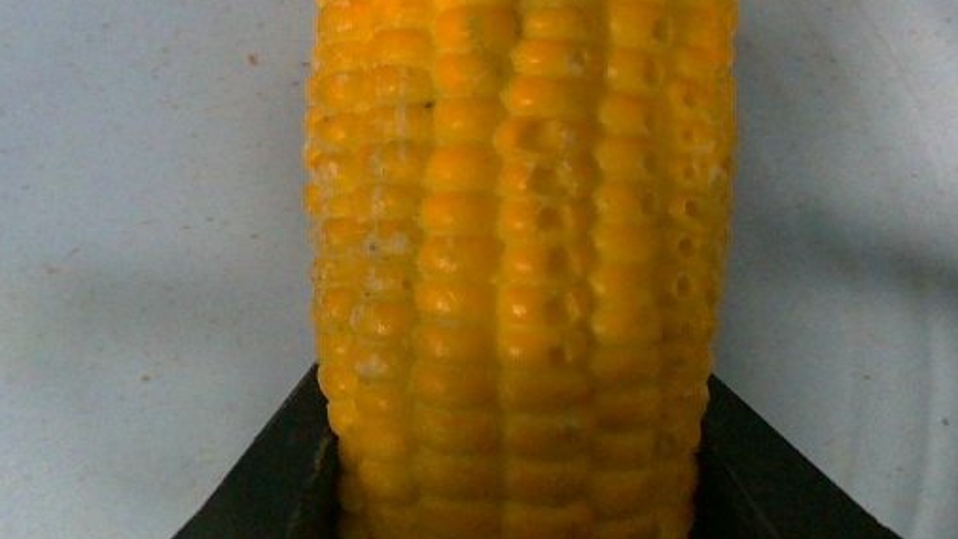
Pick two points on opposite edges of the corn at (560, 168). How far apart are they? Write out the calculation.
True span ≈ 4.2 cm
Edges: (307, 161), (731, 174)
Span in pixels = sqrt((731 - 307)^2 + (174 - 161)^2) = 424 px
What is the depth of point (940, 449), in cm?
11.0
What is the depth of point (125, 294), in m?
0.114
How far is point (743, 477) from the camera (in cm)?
6.9
